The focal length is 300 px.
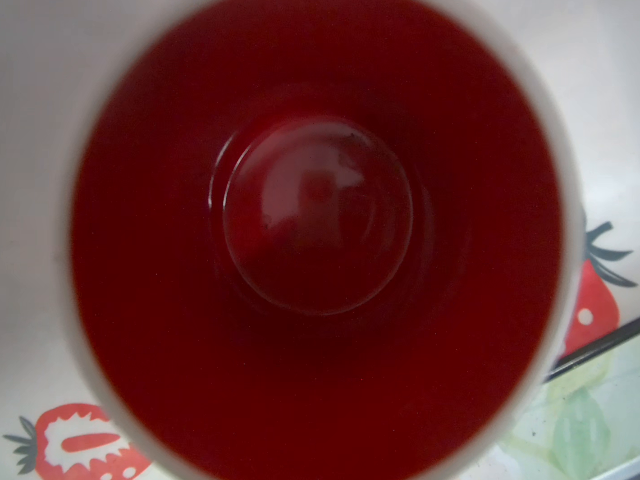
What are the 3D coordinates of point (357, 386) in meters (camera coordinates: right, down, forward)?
(0.010, 0.037, 0.083)

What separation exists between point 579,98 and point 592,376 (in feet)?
0.400

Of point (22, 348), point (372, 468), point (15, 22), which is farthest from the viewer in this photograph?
point (22, 348)

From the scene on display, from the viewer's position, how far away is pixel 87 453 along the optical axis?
0.144 metres

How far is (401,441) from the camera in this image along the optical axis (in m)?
0.062

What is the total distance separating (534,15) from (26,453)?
10.98 inches

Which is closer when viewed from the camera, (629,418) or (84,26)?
(84,26)

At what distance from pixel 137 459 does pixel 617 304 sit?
22.2cm

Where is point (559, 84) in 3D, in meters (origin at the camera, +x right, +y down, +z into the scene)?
(0.097, -0.059, 0.119)

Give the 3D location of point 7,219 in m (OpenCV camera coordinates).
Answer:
(-0.127, -0.008, 0.127)

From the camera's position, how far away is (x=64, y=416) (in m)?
0.141

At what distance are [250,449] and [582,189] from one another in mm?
153

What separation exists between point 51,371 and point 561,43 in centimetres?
24.9

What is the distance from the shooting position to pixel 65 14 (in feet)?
0.376

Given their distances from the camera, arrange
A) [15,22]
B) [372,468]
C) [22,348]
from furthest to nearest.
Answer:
[22,348], [15,22], [372,468]

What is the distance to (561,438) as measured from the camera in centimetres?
15.1

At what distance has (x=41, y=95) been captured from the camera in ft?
0.392

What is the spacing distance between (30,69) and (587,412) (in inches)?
11.14

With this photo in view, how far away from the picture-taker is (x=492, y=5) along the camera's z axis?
115 millimetres

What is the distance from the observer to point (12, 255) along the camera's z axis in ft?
0.425

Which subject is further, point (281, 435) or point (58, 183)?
point (58, 183)

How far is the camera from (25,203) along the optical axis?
126 mm
